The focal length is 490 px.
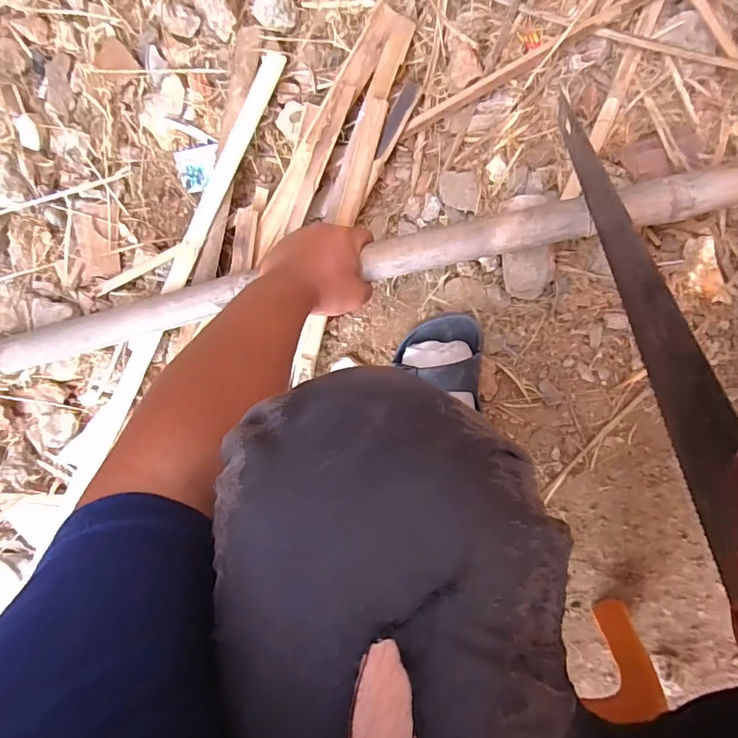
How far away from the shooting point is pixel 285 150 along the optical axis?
57.0 cm

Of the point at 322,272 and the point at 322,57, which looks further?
the point at 322,57

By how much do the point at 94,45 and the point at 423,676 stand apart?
2.320ft

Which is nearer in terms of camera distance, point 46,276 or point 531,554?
point 531,554

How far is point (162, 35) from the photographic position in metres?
0.552

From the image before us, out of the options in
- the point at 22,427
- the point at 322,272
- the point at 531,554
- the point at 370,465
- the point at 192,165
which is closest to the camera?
the point at 370,465

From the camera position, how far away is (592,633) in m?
0.654

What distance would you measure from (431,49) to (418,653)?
22.69 inches

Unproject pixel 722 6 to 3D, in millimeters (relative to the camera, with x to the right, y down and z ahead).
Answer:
(367, -375, 466)

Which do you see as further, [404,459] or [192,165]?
[192,165]

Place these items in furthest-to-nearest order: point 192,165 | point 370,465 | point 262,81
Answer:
point 192,165 > point 262,81 > point 370,465

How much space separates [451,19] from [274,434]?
1.749ft

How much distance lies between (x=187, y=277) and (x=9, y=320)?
0.790 feet

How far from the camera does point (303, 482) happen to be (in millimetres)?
193

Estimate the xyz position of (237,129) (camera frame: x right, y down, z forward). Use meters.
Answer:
(-0.148, -0.273, 0.541)

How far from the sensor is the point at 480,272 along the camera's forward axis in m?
0.558

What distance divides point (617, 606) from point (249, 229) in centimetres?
66.1

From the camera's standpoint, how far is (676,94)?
19.12 inches

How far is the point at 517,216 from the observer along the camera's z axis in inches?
18.03

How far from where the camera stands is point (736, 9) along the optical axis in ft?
1.554

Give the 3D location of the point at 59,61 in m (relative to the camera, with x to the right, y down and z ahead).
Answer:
(-0.372, -0.373, 0.574)

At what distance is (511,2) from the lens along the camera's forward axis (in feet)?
1.622

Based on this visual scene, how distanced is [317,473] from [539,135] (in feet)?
1.610
